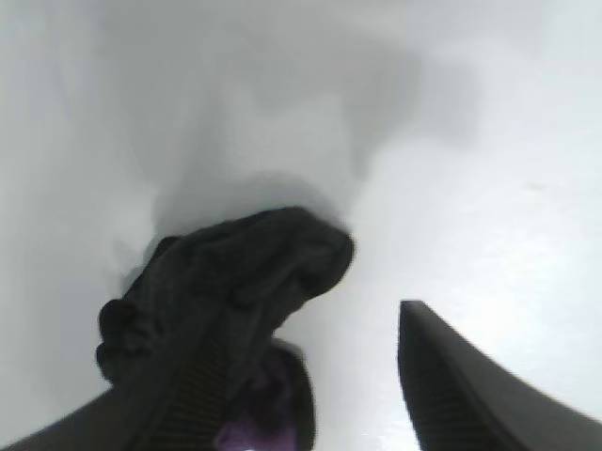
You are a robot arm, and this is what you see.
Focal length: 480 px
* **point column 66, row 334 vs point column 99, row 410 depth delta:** 14.0 cm
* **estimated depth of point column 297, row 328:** 20.0 cm
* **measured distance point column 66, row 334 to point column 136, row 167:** 8.7 cm
